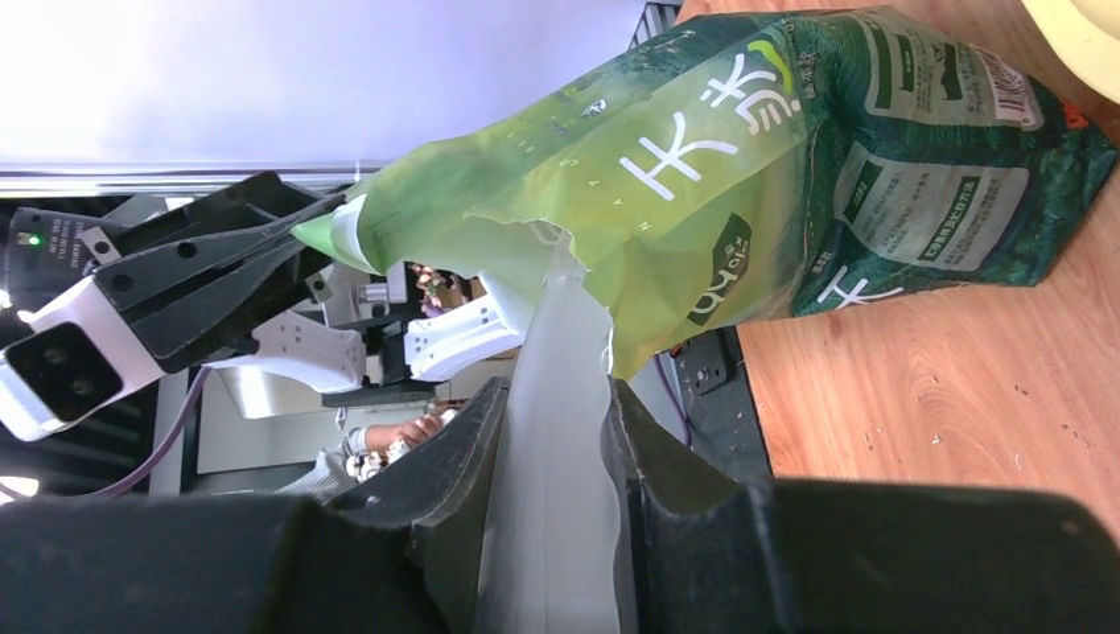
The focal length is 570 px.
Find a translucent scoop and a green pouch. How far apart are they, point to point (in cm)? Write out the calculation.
Translucent scoop: pixel (561, 330), depth ≈ 13.9 cm
Green pouch: pixel (793, 172), depth ≈ 18.2 cm
Offset across the image ≈ 9.0 cm
Depth offset = 18.2 − 13.9 = 4.3 cm
Straight-line distance = √(offset across the image² + depth offset²) = √(9.0² + 4.3²) = 10.0 cm
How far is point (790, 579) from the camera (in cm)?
3.2
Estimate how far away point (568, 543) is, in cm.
8.8
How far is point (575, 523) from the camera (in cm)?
9.1
